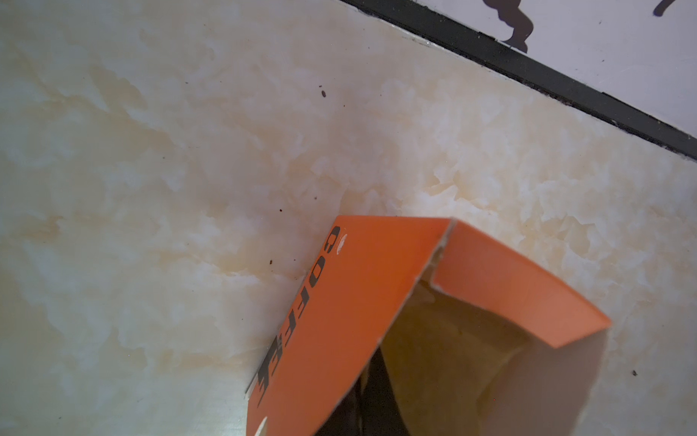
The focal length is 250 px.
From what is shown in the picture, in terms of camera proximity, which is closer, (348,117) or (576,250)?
(348,117)

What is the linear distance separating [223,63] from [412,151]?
0.13 m

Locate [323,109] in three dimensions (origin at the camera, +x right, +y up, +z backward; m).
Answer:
(-0.016, 0.064, -0.159)

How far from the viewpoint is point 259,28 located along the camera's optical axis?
5.88 inches

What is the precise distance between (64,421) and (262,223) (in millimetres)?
126

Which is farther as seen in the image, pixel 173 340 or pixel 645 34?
pixel 645 34

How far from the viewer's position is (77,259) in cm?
13.2

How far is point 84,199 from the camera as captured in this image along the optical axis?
0.434 ft

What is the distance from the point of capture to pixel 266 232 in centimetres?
15.2

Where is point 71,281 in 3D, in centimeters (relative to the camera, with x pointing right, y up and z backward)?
(-13.6, -2.9, -13.2)

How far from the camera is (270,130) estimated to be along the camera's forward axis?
15.2cm

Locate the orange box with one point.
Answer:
[344, 306]

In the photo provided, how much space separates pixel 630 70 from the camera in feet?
0.71

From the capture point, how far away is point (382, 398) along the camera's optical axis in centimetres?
6.5

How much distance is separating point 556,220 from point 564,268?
0.126ft

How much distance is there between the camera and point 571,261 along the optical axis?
0.684 ft

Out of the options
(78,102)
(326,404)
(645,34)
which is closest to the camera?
(326,404)

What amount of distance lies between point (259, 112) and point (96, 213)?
95 mm
